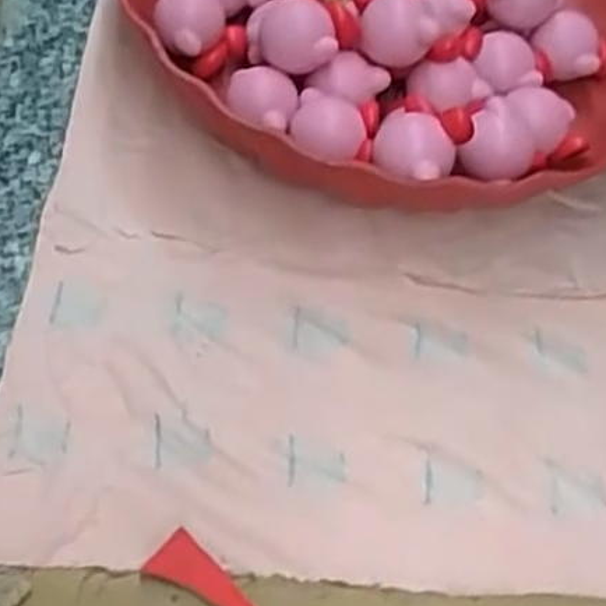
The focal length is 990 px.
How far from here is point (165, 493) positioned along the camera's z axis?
1.043 ft

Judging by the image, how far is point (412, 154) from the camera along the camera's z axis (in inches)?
13.97

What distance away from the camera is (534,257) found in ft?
1.29

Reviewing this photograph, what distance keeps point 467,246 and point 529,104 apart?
0.07 m

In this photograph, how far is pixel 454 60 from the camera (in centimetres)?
40.2

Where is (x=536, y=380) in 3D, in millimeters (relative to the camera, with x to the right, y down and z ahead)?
(83, 27, 365)

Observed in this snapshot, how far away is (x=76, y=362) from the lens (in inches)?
13.26

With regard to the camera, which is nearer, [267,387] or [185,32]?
[267,387]

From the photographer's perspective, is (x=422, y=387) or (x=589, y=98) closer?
(x=422, y=387)

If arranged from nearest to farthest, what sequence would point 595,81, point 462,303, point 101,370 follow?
point 101,370
point 462,303
point 595,81

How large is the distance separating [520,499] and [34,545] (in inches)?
6.18

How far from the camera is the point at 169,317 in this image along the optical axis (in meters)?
0.35

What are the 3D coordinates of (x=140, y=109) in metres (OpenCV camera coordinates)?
(-0.066, -0.079, 0.399)

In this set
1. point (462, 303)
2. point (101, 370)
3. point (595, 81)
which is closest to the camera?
point (101, 370)

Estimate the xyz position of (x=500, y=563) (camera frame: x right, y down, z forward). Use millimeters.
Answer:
(61, 81, 325)

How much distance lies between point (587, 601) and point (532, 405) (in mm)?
68

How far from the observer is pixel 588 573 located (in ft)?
1.08

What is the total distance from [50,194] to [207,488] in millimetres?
130

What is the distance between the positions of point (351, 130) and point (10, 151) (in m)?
0.13

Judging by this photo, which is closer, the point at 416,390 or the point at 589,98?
the point at 416,390

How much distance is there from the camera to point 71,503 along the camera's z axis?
12.13 inches

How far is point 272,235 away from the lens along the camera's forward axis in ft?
1.25

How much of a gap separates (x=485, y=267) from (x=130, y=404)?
5.73 inches
